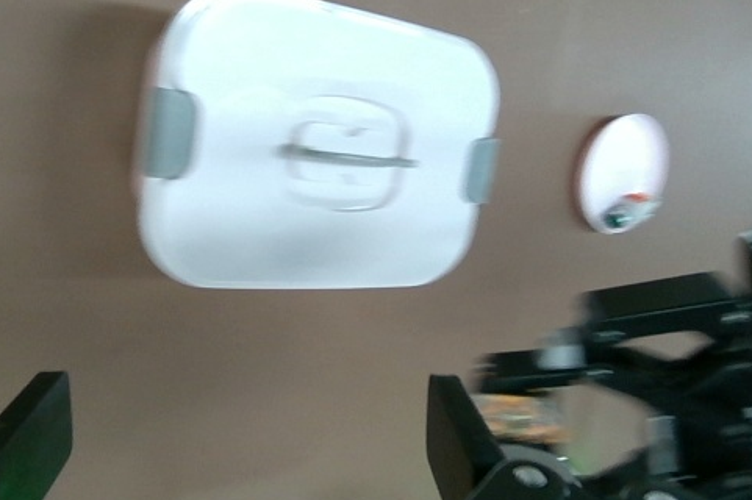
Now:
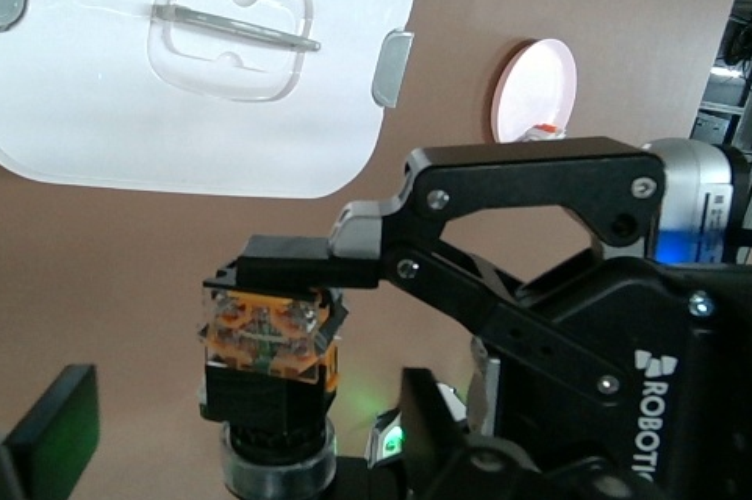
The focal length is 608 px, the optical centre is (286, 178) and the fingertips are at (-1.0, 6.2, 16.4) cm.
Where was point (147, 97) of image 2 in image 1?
[280, 216]
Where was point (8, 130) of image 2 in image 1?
[181, 253]
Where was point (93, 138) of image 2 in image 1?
[240, 252]
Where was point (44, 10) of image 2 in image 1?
[206, 159]
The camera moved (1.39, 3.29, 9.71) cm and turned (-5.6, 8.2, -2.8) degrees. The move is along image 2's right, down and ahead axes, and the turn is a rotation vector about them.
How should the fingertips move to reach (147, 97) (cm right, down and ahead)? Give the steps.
Same point in image 1: (280, 216)
Lens distortion: small
Corrected for the turn = (280, 216) rotated by (5.6, -8.2, 2.8) degrees = (192, 154)
Disparity in y = 154 - 97 = 57 px
Pixels from centre = 154 - 178 = -24 px
Depth = (focal length · move down - pixels from centre · move ahead) / disparity = (608 · 3.29 - (-24) · 9.71) / 57 = (2000.32 - (-233.04)) / 57 = 2233.36 / 57 = 39.2 cm
Right of the camera = (x - centre x) · depth / focal length = (147 - 286) · 39.2 / 608 = -9.0 cm
Down from the camera = (y - centre y) · depth / focal length = (97 - 178) · 39.2 / 608 = -5.2 cm
Offset = (right, down, depth) - fingertips = (-9.0, -5.2, 39.2) - (-1.0, 6.2, 16.4) = (-8.0, -11.4, 22.8) cm
Is that point where the fingertips would close? no
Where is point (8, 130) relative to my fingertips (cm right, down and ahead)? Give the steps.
Same point in image 1: (181, 253)
Lens distortion: small
Corrected for the turn = (181, 253) rotated by (5.6, -8.2, 2.8) degrees = (87, 187)
Disparity in x = 87 - 8 = 79 px
Pixels from centre = 87 - 286 = -199 px
Depth = (focal length · move right - pixels from centre · move ahead) / disparity = (608 · 1.39 - (-199) · 9.71) / 79 = (845.12 - (-1932.29)) / 79 = 2777.41 / 79 = 35.2 cm
Right of the camera = (x - centre x) · depth / focal length = (8 - 286) · 35.2 / 608 = -16.1 cm
Down from the camera = (y - centre y) · depth / focal length = (130 - 178) · 35.2 / 608 = -2.8 cm
Offset = (right, down, depth) - fingertips = (-16.1, -2.8, 35.2) - (-1.0, 6.2, 16.4) = (-15.1, -9.0, 18.8) cm
Is that point where the fingertips would close? no
